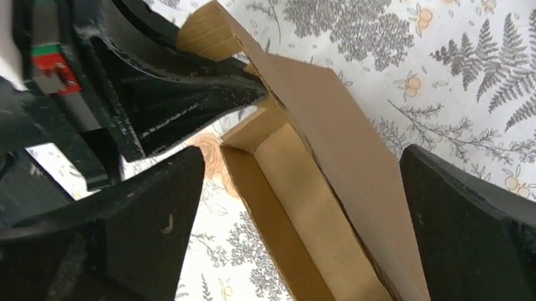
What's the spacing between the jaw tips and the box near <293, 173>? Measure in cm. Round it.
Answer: Around 17 cm.
